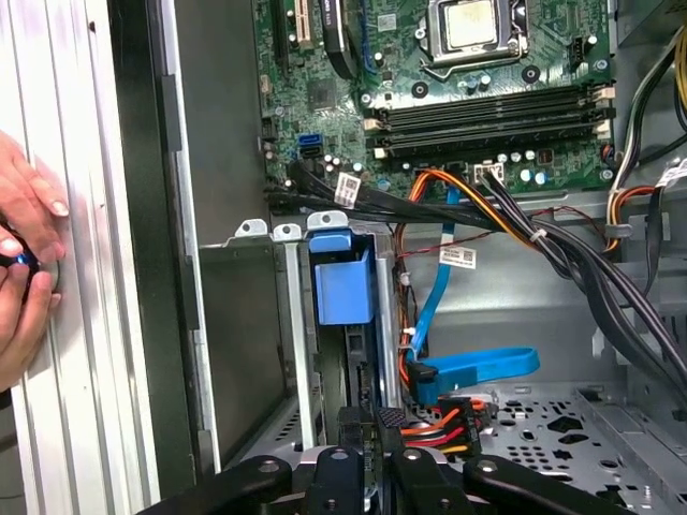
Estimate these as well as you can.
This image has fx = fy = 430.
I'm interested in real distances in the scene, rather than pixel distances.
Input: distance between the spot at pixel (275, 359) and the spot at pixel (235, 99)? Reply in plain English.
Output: A string stretched from the spot at pixel (275, 359) to the spot at pixel (235, 99) would measure 187 millimeters.
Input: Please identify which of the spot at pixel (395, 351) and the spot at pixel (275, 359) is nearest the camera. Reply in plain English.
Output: Between the spot at pixel (395, 351) and the spot at pixel (275, 359), the one closer to the camera is the spot at pixel (395, 351).
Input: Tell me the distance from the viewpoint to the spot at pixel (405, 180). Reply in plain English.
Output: The spot at pixel (405, 180) has a depth from the camera of 309 millimeters.
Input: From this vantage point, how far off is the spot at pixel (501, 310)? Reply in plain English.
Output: From the lens, the spot at pixel (501, 310) is about 320 millimeters away.
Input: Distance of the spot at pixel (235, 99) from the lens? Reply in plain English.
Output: Along the camera's viewing axis, the spot at pixel (235, 99) is 275 millimeters out.
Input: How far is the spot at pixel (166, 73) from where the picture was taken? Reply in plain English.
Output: The depth of the spot at pixel (166, 73) is 177 millimeters.
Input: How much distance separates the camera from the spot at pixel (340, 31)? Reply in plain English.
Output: Looking through the camera, the spot at pixel (340, 31) is about 244 millimeters away.
